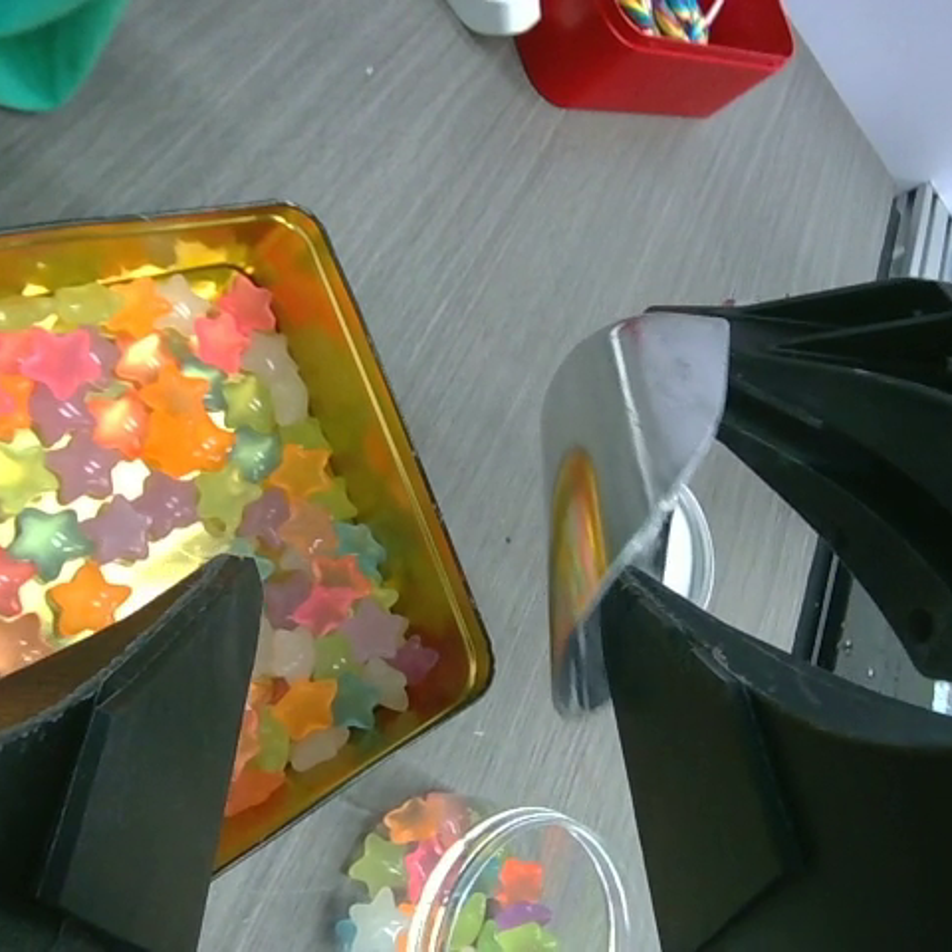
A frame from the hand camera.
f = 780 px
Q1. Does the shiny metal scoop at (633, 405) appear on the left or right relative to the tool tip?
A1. right

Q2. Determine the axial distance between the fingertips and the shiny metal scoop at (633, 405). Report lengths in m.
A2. 0.037m

